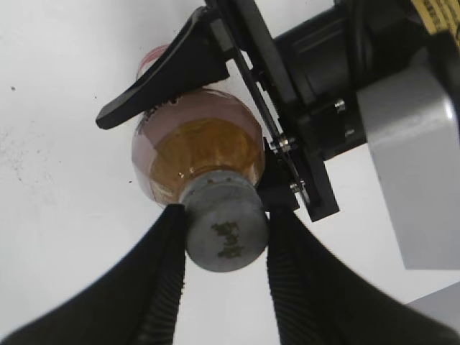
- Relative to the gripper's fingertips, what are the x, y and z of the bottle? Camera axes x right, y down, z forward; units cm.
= (-1.2, -3.0, 1.6)
